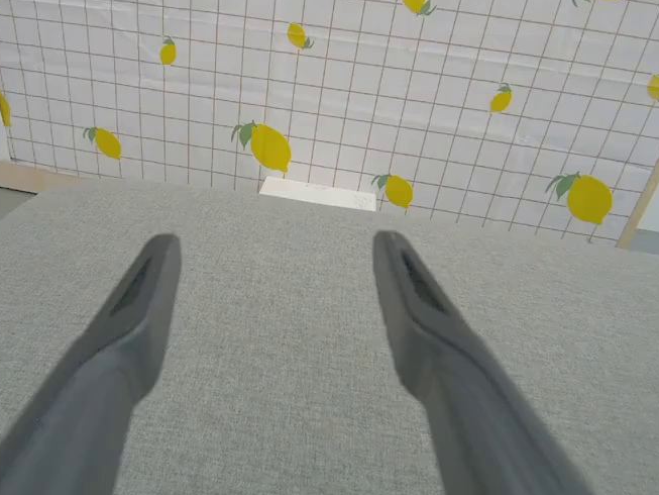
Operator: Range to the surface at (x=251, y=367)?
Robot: The camera is 271mm from the surface at (x=251, y=367).
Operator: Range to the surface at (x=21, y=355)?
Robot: The camera is 257mm from the surface at (x=21, y=355).
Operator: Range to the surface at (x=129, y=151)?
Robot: The camera is 959mm from the surface at (x=129, y=151).
